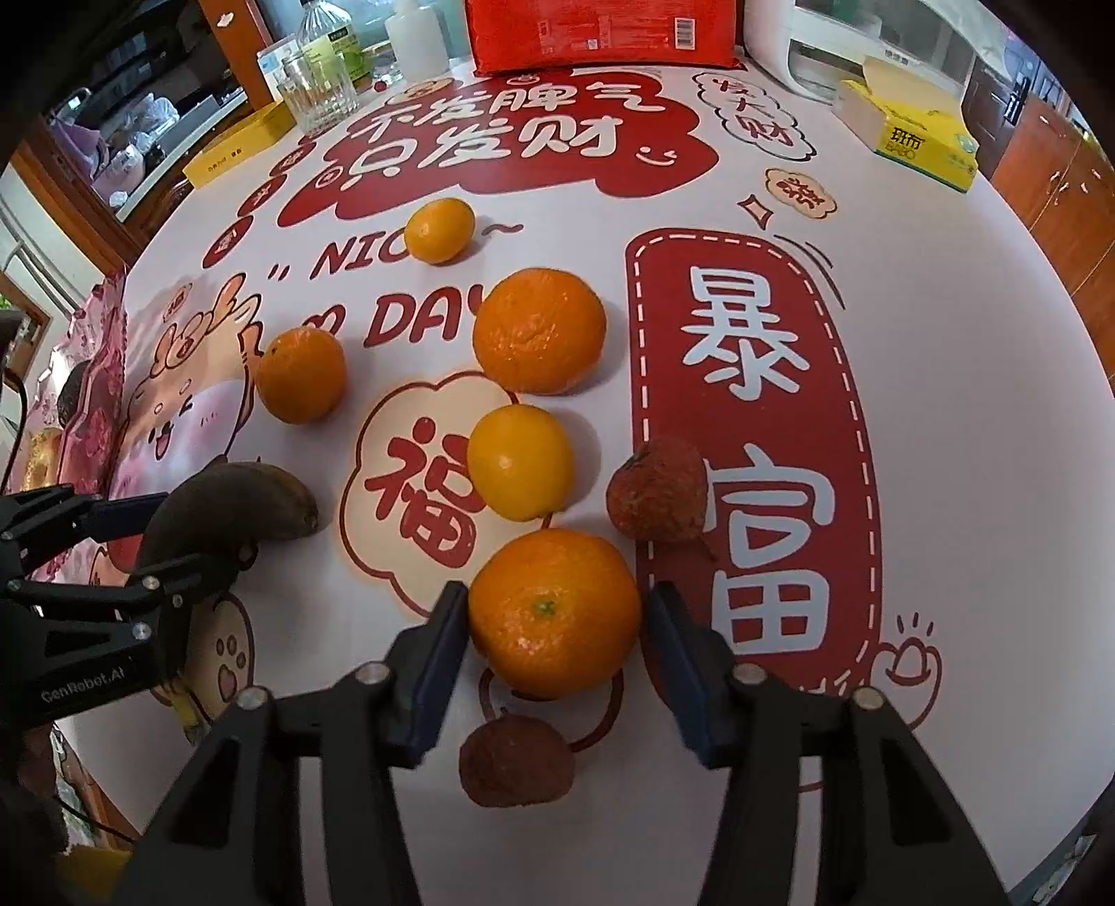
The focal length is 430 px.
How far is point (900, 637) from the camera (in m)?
0.111
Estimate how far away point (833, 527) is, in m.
0.127
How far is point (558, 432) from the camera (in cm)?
12.1
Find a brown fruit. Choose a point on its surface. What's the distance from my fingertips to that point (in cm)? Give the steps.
Where the fingertips would meet: pixel (562, 597), depth ≈ 12.9 cm
Brown fruit: pixel (656, 498), depth ≈ 11.1 cm
Ahead = object depth - fingertip depth = 11.1 - 12.9 = -1.8 cm
Right of the fingertips ≈ 2.5 cm
Down from the fingertips ≈ -3.2 cm
Distance = √(ahead² + right² + down²) = √((-1.8)² + 2.5² + (-3.2)²) = 4.4 cm
